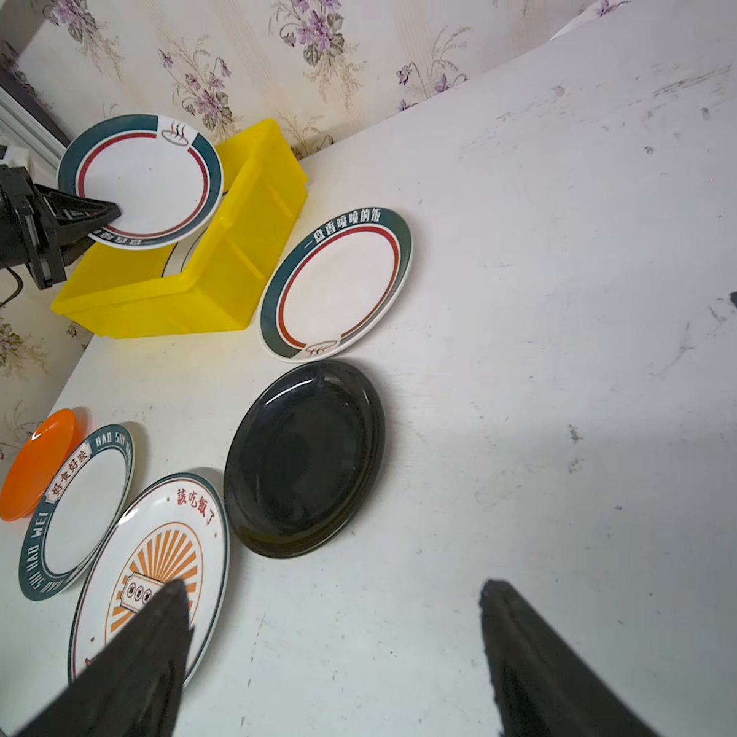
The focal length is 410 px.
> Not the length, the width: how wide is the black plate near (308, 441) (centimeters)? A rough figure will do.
roughly 15 cm
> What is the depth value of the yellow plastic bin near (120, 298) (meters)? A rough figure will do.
roughly 0.49 m
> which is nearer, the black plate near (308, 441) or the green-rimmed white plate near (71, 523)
the black plate
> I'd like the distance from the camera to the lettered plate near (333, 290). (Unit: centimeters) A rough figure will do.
roughly 42 cm
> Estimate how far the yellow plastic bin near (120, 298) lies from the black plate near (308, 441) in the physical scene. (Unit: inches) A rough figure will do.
roughly 12 in
